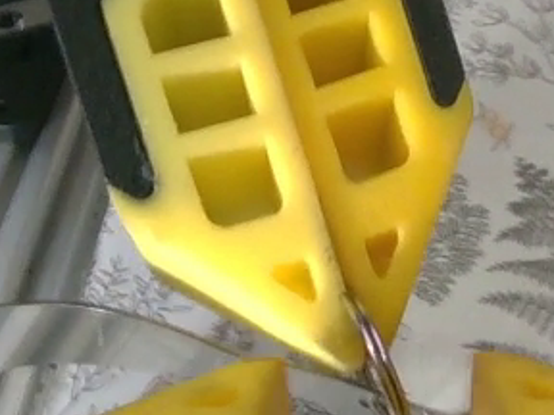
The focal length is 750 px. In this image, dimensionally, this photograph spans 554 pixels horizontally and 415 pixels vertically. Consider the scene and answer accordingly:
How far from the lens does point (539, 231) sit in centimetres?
27.6

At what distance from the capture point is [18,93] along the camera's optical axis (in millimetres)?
322

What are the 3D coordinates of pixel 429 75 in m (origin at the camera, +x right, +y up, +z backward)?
(0.021, 0.018, -0.102)

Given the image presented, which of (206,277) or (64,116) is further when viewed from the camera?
(64,116)

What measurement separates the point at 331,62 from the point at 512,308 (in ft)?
0.597

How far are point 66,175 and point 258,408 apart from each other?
0.249 m

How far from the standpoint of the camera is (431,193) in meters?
0.103

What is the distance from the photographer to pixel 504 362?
0.086 meters

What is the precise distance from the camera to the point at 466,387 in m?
0.249

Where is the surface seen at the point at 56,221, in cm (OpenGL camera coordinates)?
(-8.4, -0.5, -30.3)

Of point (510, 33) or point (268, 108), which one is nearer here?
point (268, 108)

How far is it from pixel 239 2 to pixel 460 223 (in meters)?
0.199

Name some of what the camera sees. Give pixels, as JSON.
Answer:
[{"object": "keyring", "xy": [385, 385]}]

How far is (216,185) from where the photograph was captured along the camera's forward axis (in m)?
0.103

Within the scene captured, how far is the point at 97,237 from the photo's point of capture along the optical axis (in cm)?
29.7

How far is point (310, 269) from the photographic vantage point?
0.329 ft
